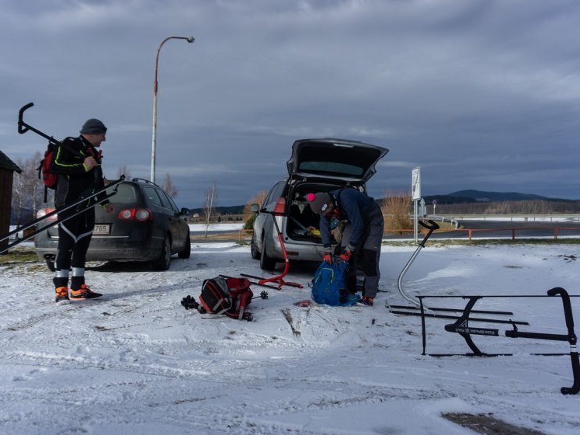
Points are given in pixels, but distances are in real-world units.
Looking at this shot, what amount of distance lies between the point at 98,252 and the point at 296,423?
4687 millimetres

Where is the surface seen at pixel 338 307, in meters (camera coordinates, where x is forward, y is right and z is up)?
(5.08, 0.57, -1.06)

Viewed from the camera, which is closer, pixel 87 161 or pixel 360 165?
pixel 87 161

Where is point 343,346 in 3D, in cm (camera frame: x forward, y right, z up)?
(378, 47, -113)

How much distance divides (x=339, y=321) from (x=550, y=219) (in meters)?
62.6

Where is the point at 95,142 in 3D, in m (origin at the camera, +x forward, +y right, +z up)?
(4.90, -2.25, 0.87)

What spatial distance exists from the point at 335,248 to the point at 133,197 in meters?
3.11

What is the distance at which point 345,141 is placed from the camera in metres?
6.36

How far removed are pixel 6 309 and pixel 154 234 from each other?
237 centimetres

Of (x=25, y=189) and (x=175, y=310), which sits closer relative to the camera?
(x=175, y=310)

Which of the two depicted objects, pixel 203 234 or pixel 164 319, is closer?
pixel 164 319

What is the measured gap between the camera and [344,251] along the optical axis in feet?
18.5

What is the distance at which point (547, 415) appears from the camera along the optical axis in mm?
2462

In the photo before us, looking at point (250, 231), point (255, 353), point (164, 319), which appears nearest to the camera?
point (255, 353)

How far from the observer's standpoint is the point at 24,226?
4427 millimetres

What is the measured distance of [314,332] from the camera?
4047mm

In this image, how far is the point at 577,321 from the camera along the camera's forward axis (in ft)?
16.6

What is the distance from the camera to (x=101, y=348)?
331 cm

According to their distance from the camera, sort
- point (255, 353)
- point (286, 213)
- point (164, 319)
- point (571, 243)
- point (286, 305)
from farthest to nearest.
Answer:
point (571, 243) → point (286, 213) → point (286, 305) → point (164, 319) → point (255, 353)

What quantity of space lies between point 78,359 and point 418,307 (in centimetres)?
369

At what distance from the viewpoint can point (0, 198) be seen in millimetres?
12626

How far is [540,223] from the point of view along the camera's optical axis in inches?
1822

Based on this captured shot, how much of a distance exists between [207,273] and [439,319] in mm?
3608
